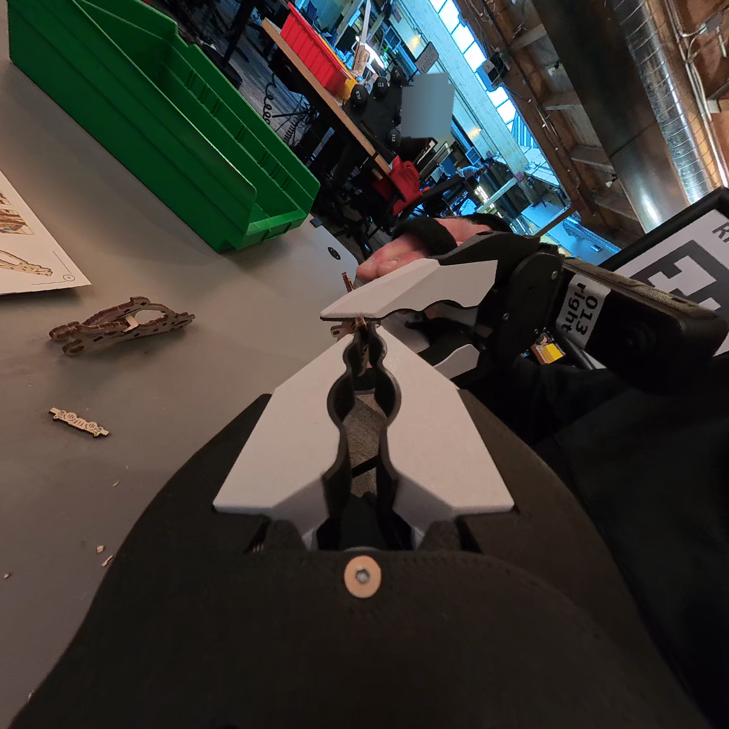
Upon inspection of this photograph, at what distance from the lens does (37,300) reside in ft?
0.71

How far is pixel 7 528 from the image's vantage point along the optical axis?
15.4cm

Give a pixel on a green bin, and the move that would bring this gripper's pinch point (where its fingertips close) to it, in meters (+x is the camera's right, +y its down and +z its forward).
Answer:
[158,118], offset (-0.208, -0.232, 0.157)

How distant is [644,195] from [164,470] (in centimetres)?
544.4

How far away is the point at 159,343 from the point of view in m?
0.27

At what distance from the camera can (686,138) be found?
9.552 ft

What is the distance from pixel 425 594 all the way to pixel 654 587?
0.825 ft

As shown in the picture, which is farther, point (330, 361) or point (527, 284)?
point (527, 284)

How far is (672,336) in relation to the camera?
0.14 meters

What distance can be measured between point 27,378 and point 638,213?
5639mm

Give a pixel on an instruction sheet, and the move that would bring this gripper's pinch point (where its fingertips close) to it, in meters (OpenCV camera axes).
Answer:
[23, 244], offset (-0.250, -0.072, 0.073)

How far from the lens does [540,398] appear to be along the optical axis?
1.220 ft

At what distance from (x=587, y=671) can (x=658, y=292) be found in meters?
0.19

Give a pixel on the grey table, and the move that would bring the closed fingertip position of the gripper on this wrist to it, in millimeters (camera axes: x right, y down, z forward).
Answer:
(177, 386), offset (-156, 34, 104)

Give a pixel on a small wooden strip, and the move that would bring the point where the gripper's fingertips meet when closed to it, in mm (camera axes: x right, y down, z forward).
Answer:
(79, 423), offset (-181, 53, 42)

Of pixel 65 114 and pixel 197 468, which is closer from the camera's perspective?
pixel 197 468

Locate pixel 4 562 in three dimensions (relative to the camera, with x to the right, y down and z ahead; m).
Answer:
(-0.174, 0.096, 0.148)

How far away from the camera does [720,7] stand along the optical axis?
260.0 cm

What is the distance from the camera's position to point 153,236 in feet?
1.07

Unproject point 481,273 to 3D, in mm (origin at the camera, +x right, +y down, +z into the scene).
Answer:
(65, -50, 169)
